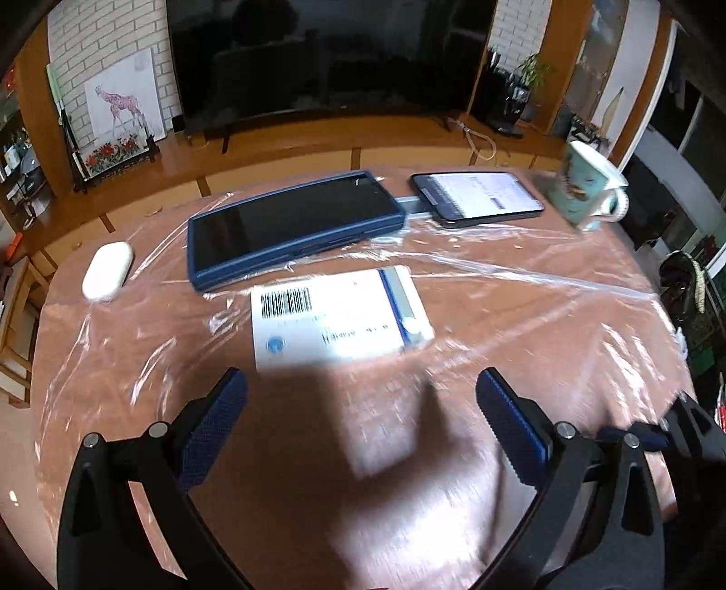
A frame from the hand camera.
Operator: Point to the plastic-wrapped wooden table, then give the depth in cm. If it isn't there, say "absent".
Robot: (521,317), 17.6 cm
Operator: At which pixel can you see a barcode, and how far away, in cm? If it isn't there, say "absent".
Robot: (286,303), 14.9 cm
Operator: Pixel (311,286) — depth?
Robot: It's roughly 15.6 cm from the lens.
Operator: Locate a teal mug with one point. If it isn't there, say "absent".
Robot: (585,191)
